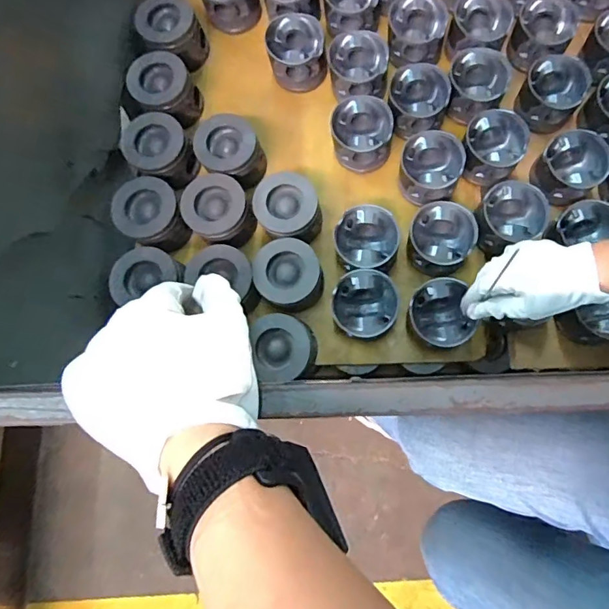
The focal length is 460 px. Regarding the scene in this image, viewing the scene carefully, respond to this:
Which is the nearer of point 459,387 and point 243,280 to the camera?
point 459,387

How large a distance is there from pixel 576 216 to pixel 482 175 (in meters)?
0.140

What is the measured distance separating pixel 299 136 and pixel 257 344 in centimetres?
33.5

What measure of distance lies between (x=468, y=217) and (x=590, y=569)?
0.419 m

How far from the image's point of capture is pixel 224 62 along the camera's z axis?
0.759 meters

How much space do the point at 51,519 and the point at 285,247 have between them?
77.8 cm

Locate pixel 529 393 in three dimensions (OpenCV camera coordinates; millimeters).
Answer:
(137, 53, 272)

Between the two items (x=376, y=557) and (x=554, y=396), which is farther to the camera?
(x=376, y=557)

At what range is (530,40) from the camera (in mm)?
632

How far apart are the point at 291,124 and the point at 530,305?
1.550ft

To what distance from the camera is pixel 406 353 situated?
25.27 inches

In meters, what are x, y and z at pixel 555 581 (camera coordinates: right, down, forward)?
(0.254, 0.277, 0.461)

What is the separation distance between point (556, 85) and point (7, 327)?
0.768 m

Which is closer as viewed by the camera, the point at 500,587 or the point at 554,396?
the point at 554,396

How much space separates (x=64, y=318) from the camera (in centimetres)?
57.8

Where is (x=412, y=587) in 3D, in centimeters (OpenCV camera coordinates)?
(20.1, 51.3, 86.8)

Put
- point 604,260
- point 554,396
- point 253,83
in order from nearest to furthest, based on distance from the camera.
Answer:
1. point 554,396
2. point 604,260
3. point 253,83

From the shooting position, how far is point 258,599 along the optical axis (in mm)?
178

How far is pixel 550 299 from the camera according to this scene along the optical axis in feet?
1.430

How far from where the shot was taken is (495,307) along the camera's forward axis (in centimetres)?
46.5

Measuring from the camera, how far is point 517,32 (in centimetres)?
66.8

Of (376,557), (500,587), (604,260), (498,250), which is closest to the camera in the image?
(604,260)

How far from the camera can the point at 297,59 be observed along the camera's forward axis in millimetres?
671
